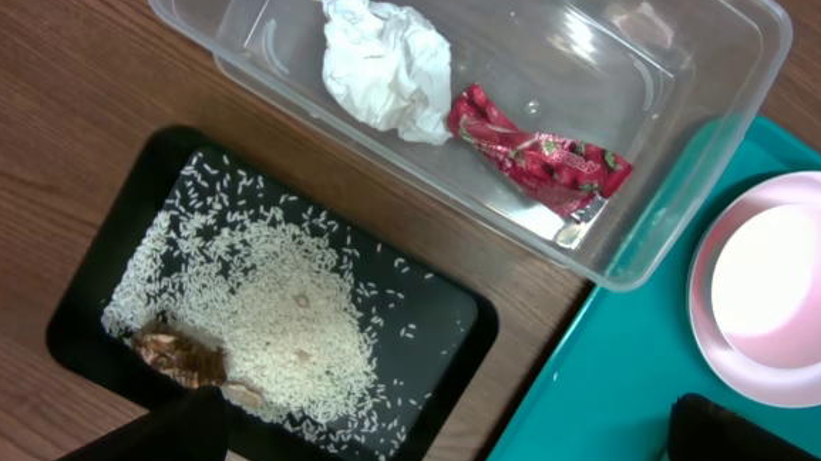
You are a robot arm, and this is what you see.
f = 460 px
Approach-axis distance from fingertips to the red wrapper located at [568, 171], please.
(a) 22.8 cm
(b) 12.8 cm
(a) 22.8 cm
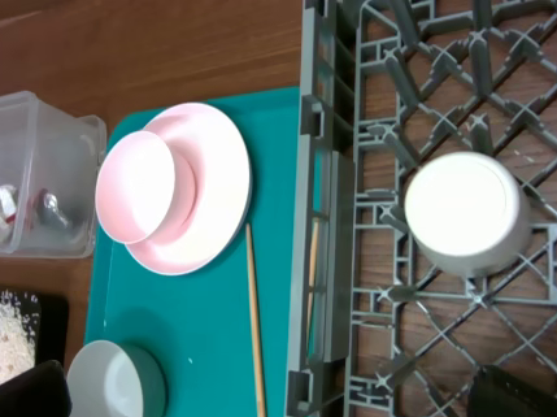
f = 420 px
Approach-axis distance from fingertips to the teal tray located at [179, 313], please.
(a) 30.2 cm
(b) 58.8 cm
(a) 30.2 cm
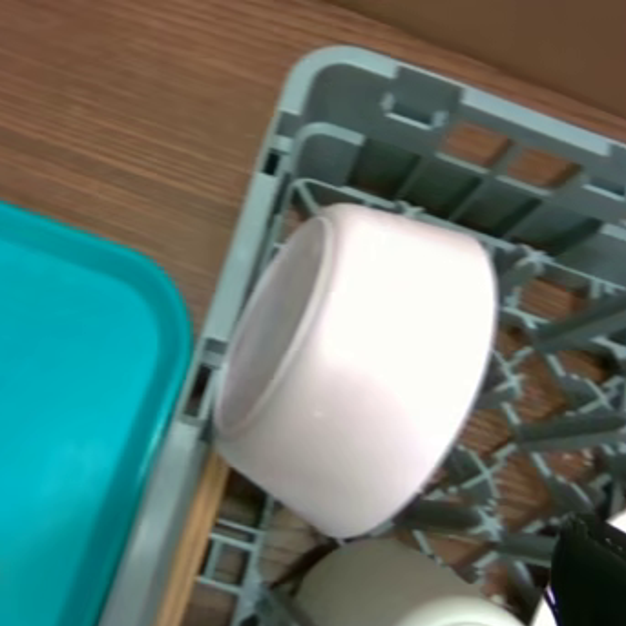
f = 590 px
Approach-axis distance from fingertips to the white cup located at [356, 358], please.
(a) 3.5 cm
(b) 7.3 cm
(b) 7.3 cm
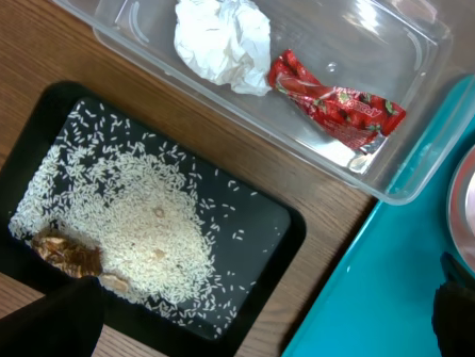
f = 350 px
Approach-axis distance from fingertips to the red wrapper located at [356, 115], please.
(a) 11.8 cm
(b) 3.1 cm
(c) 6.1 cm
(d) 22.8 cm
(d) 22.8 cm
